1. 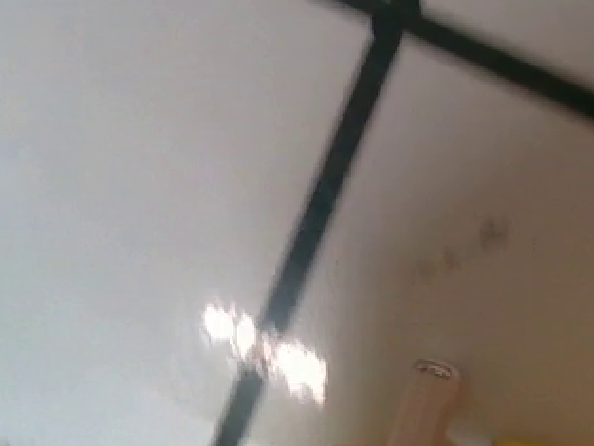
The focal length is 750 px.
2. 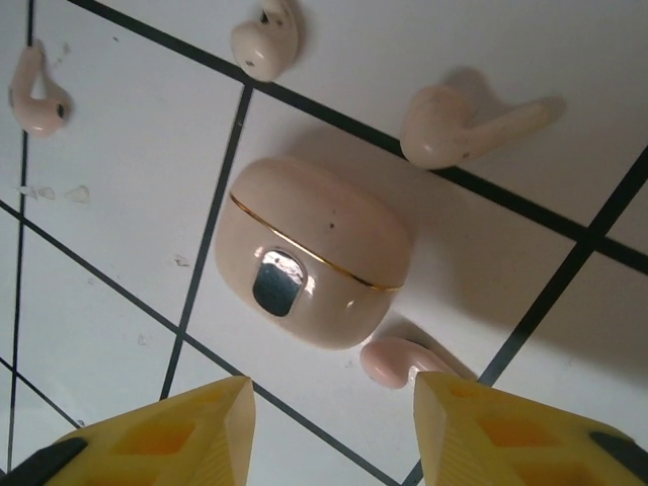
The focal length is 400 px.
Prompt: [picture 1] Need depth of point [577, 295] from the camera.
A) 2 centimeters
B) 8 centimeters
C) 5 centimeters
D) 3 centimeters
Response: B)

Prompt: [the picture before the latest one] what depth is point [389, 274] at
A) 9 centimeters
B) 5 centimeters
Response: A)

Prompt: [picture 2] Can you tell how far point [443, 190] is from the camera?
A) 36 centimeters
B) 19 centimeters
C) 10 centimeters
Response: C)

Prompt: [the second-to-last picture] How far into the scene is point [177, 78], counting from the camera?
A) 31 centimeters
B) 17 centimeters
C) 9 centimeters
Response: C)

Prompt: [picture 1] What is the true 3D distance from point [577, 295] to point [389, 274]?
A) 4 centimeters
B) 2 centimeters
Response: B)

